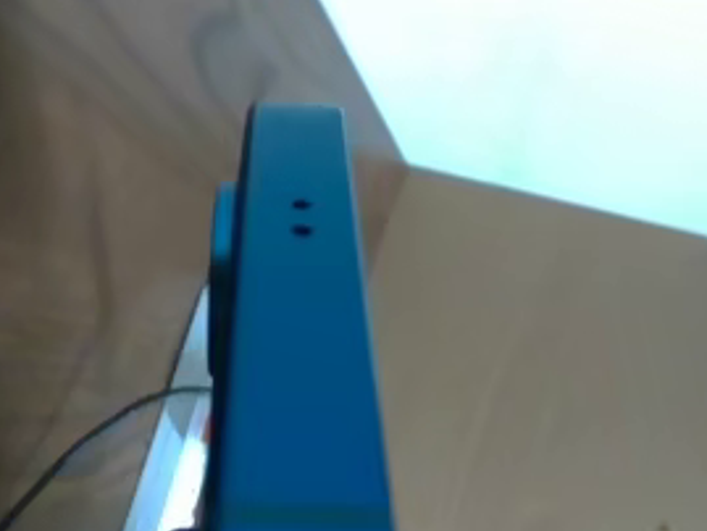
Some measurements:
1. How far does the camera sit from the point at <135, 111> (m)? Roughly is fine.
around 0.41 m
2. What is the depth value of the point at <43, 261> (m)? Roughly is fine.
around 0.37 m
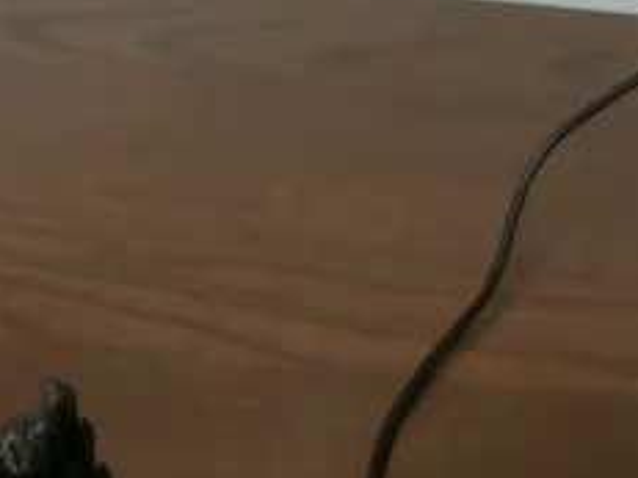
3. How far does the camera sit from the point at <200, 448> (m)? Roughly is fine.
around 0.31 m
4. What is the depth value of the point at <454, 244> (m)? Roughly is fine.
around 0.39 m
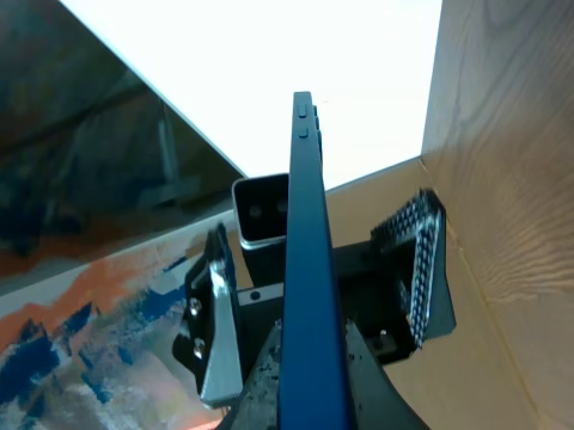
5. How far does the camera sit from the point at <29, 410> (m)? Roughly is fine.
around 0.94 m
6. What is the depth value of the point at <48, 286> (m)? Roughly is fine.
around 0.99 m
